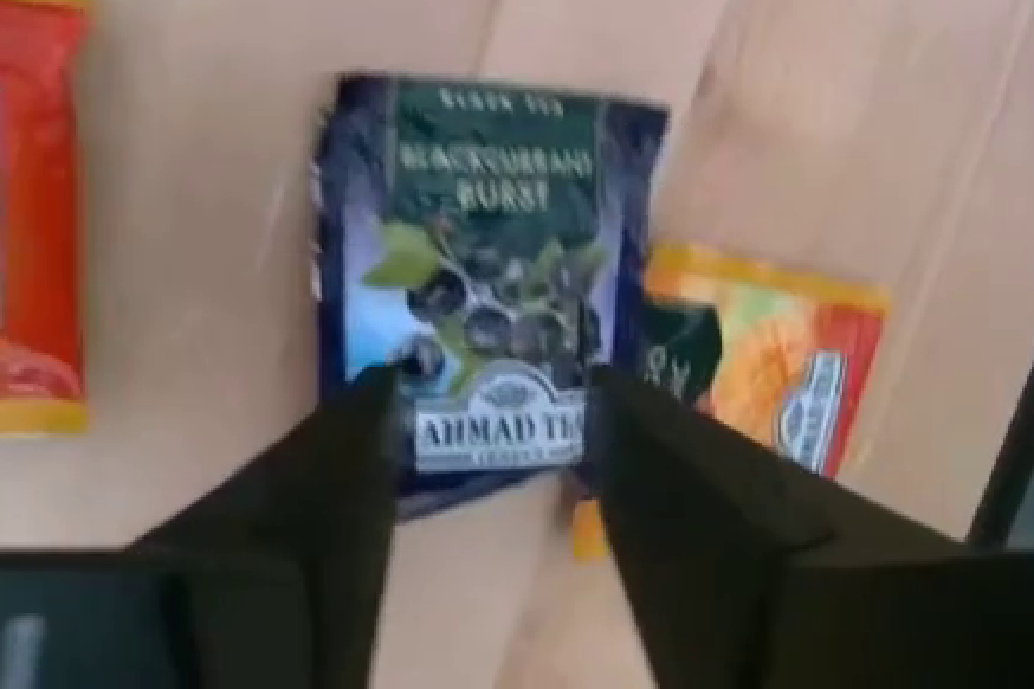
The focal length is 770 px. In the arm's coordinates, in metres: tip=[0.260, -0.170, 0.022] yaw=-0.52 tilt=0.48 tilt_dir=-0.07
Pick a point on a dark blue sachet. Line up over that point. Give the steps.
Dark blue sachet: pixel (490, 287)
Spot straight below the gripper: (452, 377)
Error right in the image ≈ 0.007 m
Error up in the image ≈ 0.014 m
Image right, in the arm's axes = (cos(yaw), sin(yaw)) = (cos(-0.52), sin(-0.52)) = (0.868, -0.497)
Image up, in the arm's axes = (-sin(yaw), cos(yaw)) = (0.497, 0.868)
Move = error right * image right + error up * image up = 0.007 * (0.868, -0.497) + 0.014 * (0.497, 0.868) = (0.013, 0.009) m
Goal = tip + move = (0.260, -0.170) + (0.013, 0.009) = (0.273, -0.161) m
Length of the move = sqrt(0.013^2 + 0.009^2) = 0.016 m
Already lined up (within 0.02 m)? 0.016 < 0.02, so yes
